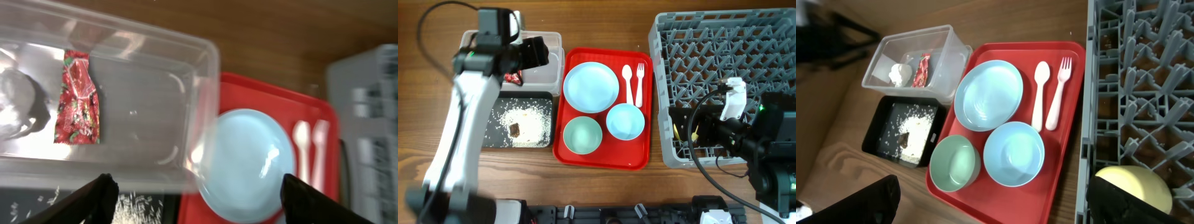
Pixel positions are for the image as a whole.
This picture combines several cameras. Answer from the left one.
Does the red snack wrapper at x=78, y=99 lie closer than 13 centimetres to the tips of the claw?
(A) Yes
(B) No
B

